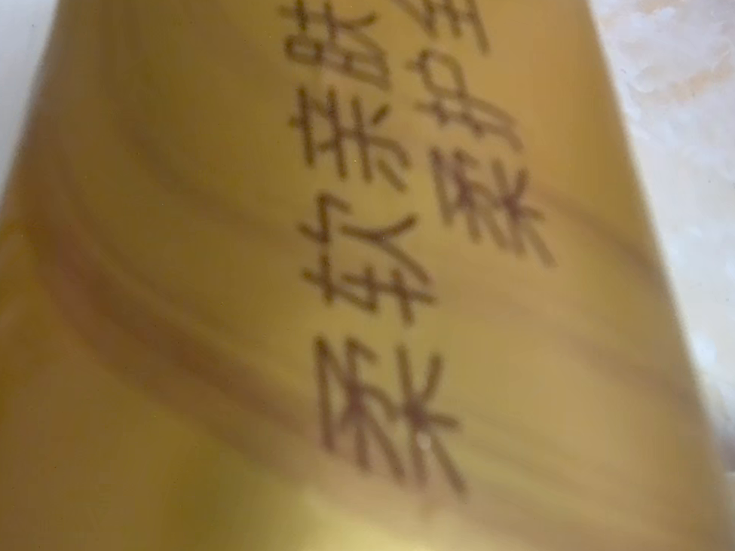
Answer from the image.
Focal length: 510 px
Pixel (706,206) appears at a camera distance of 268 mm.
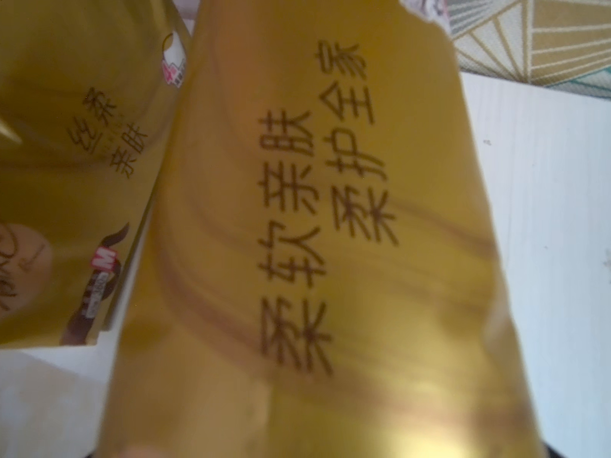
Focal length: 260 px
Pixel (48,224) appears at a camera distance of 93 mm.
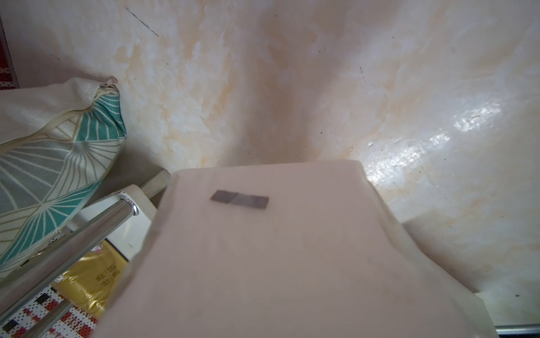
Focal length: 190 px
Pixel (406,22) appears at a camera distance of 122 mm.
